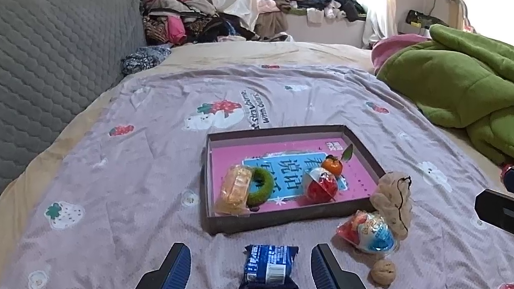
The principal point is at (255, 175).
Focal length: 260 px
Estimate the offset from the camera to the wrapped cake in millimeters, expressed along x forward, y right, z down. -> (367, -25, 4)
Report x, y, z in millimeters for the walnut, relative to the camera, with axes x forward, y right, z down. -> (264, 154, 107)
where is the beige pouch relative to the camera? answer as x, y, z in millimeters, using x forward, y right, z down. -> (317, 194, 21)
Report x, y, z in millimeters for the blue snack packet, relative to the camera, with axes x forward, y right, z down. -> (286, 18, 99)
